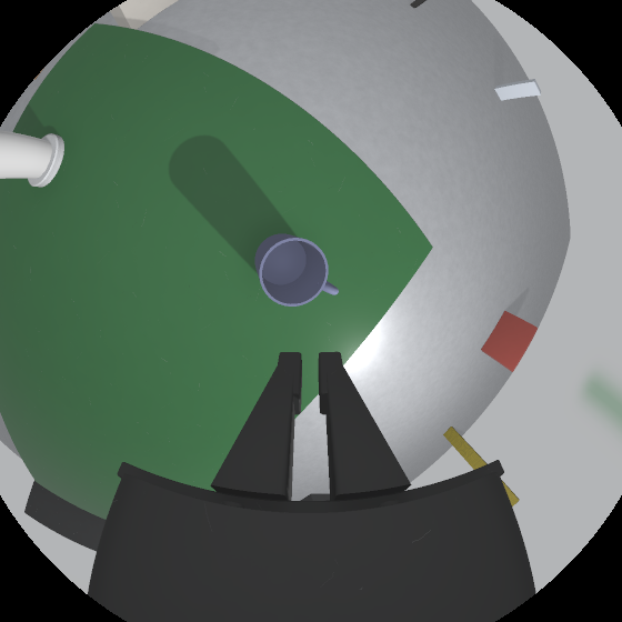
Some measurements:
Input: Who is nearer to the camera, the spot at (498, 178) or the spot at (214, 404)?
Output: The spot at (214, 404)
Input: Estimate depth: the mug near (292, 270). Use cm.
Output: 32.0 centimetres
Input: I need the actual distance from the mug near (292, 270) to the spot at (234, 321), not the on-screen one. Use cm.
Output: 11.6 centimetres
